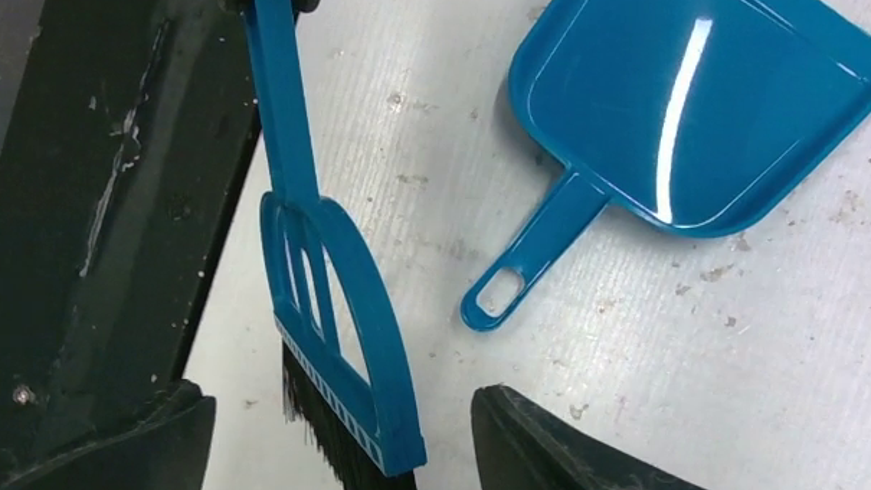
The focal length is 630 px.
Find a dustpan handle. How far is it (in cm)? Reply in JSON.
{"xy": [573, 202], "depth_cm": 25.4}
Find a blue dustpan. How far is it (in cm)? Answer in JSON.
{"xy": [697, 82], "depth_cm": 25.6}
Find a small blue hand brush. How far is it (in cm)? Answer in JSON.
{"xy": [362, 414], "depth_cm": 13.7}
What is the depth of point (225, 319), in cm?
30.5
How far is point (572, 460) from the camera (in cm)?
9.5
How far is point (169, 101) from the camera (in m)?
0.31
